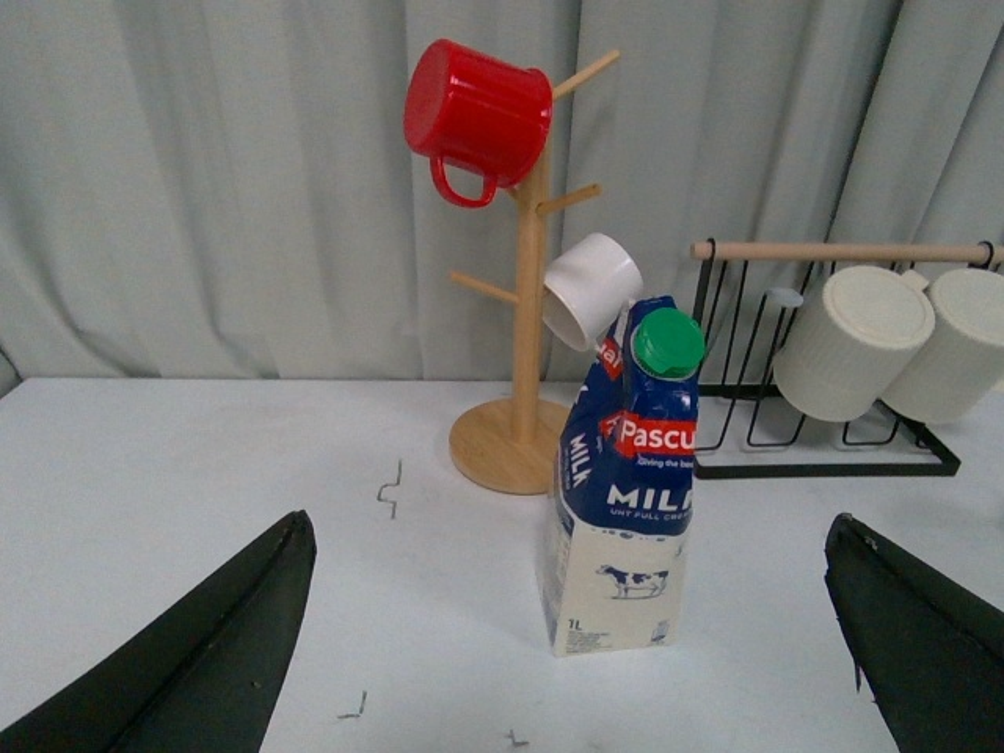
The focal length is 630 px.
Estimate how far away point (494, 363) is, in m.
0.624
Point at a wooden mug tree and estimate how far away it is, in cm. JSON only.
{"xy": [504, 443], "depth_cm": 52.8}
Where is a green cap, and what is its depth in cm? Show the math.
Location: (667, 336)
Edge pixels: (639, 324), (699, 364)
Apparent size = sqrt((699 - 639)**2 + (364 - 324)**2) = 72 px
Physical size ~ 3.2 cm
Depth = focal length * physical size / apparent size = 630 * 3.2 / 72 = 28.0 cm
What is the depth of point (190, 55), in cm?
45.2
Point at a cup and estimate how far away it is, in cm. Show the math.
Location: (476, 109)
Edge pixels: (448, 200), (495, 58)
Apparent size = sqrt((495 - 448)**2 + (200 - 58)**2) = 150 px
Physical size ~ 8.5 cm
Depth = focal length * physical size / apparent size = 630 * 8.5 / 150 = 35.7 cm
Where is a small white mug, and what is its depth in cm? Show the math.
Location: (960, 364)
Edge pixels: (927, 422), (992, 272)
Apparent size = sqrt((992 - 927)**2 + (422 - 272)**2) = 163 px
Physical size ~ 11.7 cm
Depth = focal length * physical size / apparent size = 630 * 11.7 / 163 = 45.2 cm
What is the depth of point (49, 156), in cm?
49.1
